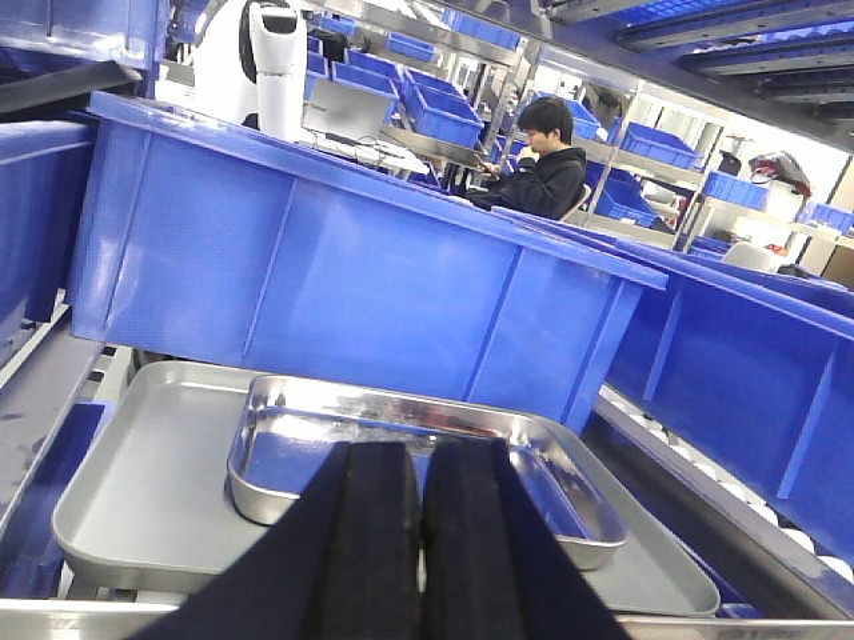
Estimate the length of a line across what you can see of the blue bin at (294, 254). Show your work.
Real size ≈ 46.5 cm
Edge pixels: (85, 213), (628, 321)
Size in the image = √((628 - 85)² + (321 - 213)²) = 554 px
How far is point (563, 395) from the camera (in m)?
0.608
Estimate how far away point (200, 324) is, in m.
0.497
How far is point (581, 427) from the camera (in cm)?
62.2
